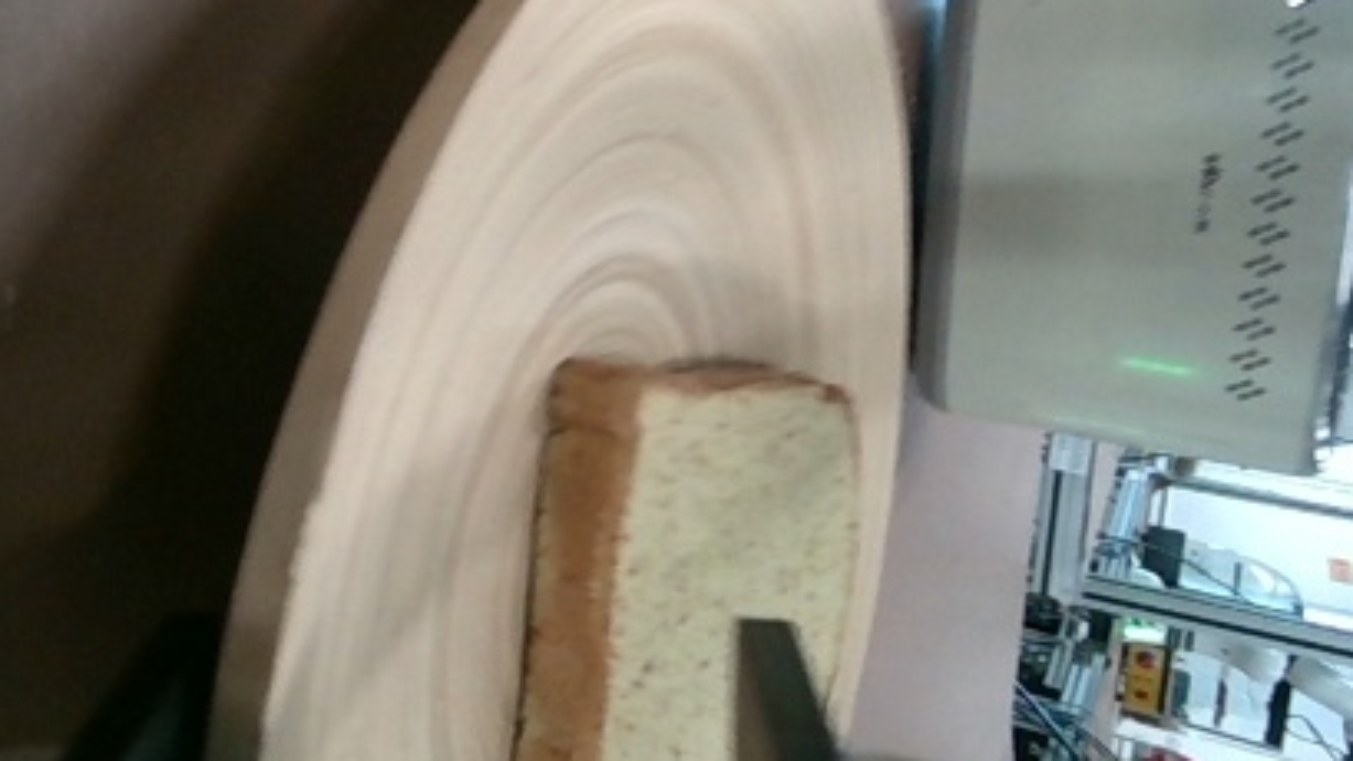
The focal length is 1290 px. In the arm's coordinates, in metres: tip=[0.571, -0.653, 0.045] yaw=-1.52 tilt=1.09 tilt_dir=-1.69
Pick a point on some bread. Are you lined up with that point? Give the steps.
Bread: at (716, 590)
Going straight down, the gripper lands at: (355, 685)
Gap right in the image ≈ 0.100 m
Gap up in the image ≈ -0.032 m (measured in the arm's xy plane; from this camera angle, the point appears above the landing spot)
Image right, in the arm's axes = (cos(yaw), sin(yaw)) = (cos(-1.52), sin(-1.52)) = (0.051, -0.999)
Image up, in the arm's axes = (-sin(yaw), cos(yaw)) = (0.999, 0.051)
Move = gap right · image right + gap up · image up = 0.100 · (0.051, -0.999) + (-0.032) · (0.999, 0.051) = (-0.027, -0.102) m
Target = tip + move = (0.571, -0.653) + (-0.027, -0.102) = (0.544, -0.755) m
Distance to move = √((-0.027)² + (-0.102)²) = 0.106 m
Lined up (within 0.02 m)? 0.106 ≥ 0.02, so no
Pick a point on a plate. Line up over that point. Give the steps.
Plate: at (583, 193)
Going straight down, the gripper lands at: (355, 685)
Gap right in the image ≈ 0.075 m
Gap up in the image ≈ 0.054 m
Image right, in the arm's axes = (cos(yaw), sin(yaw)) = (cos(-1.52), sin(-1.52)) = (0.051, -0.999)
Image up, in the arm's axes = (-sin(yaw), cos(yaw)) = (0.999, 0.051)
Move = gap right · image right + gap up · image up = 0.075 · (0.051, -0.999) + 0.054 · (0.999, 0.051) = (0.058, -0.072) m
Target = tip + move = (0.571, -0.653) + (0.058, -0.072) = (0.629, -0.725) m
Distance to move = √(0.058² + (-0.072)²) = 0.092 m
Lined up already (within 0.02 m)? 0.092 ≥ 0.02, so no
